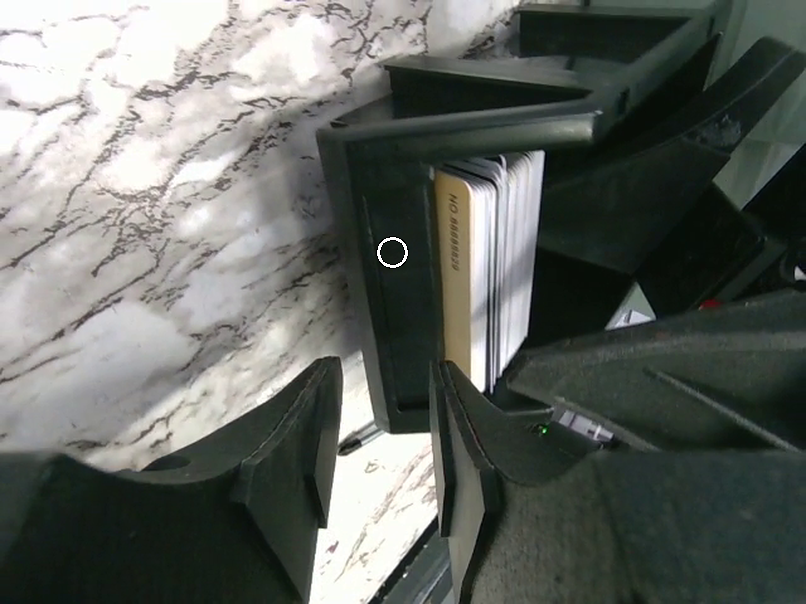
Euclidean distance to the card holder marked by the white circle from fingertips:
3.6 cm.
